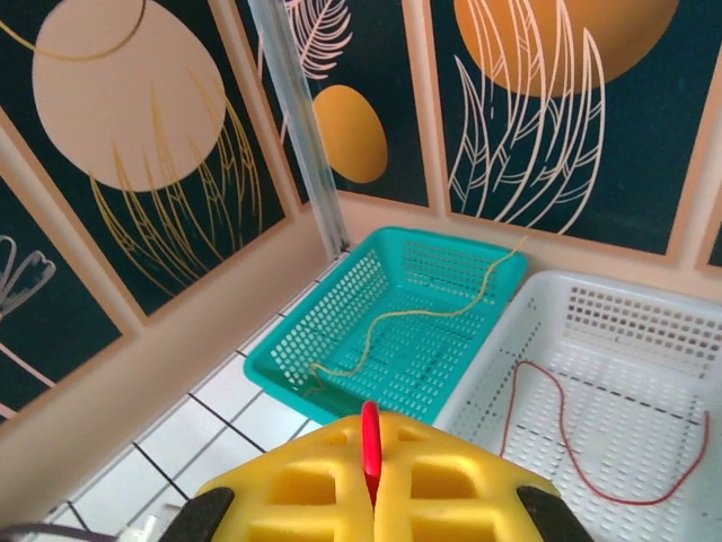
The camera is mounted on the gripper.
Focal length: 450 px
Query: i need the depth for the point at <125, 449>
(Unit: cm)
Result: About 64.2 cm.
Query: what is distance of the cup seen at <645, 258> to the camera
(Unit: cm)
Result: No cup in view, so I can't say.
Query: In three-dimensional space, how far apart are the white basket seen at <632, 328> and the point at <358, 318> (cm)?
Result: Around 38.7 cm.
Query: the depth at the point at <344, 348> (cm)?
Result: Looks like 69.4 cm.
